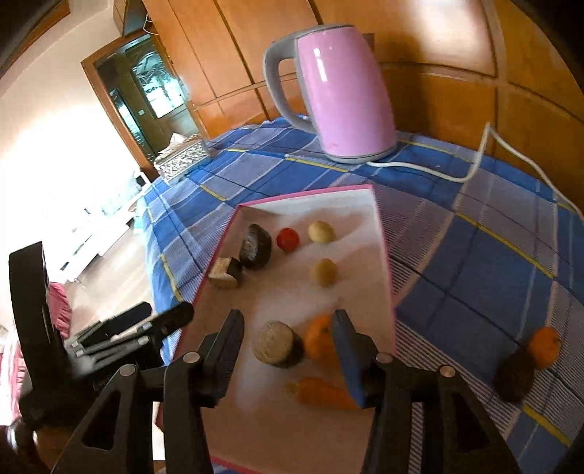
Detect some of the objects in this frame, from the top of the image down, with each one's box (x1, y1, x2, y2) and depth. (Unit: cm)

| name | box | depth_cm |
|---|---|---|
| pink electric kettle | [263, 25, 396, 164] | 26.2 |
| silver tissue box | [153, 135, 211, 184] | 58.0 |
| white box with pink rim | [176, 184, 395, 474] | 23.8 |
| small yellow ball | [308, 221, 335, 244] | 23.8 |
| small red tomato | [276, 228, 300, 252] | 24.7 |
| small yellow ball | [311, 258, 338, 287] | 20.1 |
| orange fruit | [304, 313, 340, 369] | 14.6 |
| brown cylindrical food piece | [252, 321, 304, 368] | 16.1 |
| orange carrot | [285, 377, 360, 410] | 13.6 |

